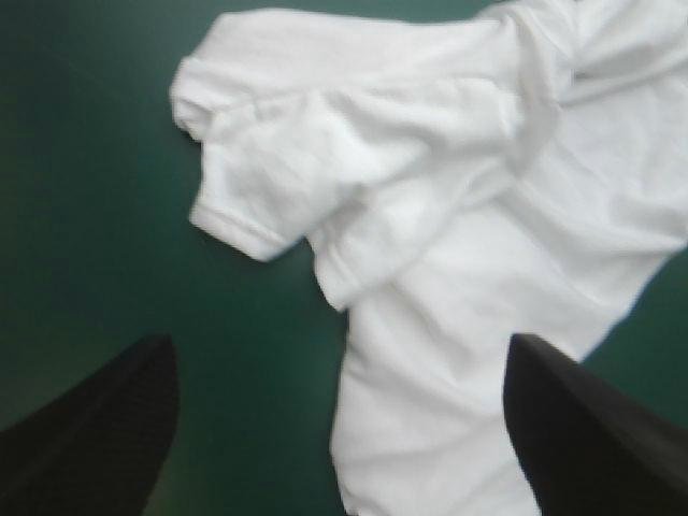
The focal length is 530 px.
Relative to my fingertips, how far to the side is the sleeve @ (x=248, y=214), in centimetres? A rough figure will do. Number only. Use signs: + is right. -5
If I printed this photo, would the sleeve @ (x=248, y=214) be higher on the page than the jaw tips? yes
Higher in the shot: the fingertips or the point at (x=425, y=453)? the fingertips
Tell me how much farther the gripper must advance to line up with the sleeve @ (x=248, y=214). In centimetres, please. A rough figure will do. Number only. 18
